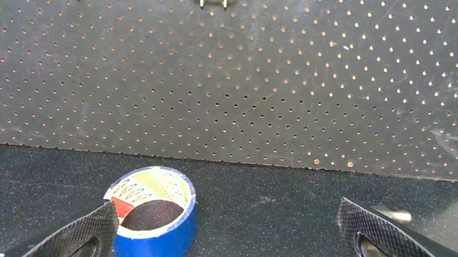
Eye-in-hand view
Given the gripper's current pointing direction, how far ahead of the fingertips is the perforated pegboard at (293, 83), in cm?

About 23 centimetres

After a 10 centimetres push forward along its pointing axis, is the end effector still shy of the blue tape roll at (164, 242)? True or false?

False

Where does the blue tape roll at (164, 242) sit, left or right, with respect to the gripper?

Left

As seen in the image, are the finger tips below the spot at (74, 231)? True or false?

False

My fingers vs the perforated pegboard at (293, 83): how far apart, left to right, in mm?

84 millimetres to the right

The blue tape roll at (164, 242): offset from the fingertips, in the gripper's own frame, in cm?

6 centimetres to the left, 11 centimetres down, 6 centimetres forward

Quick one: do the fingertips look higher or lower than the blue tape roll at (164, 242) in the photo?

Higher

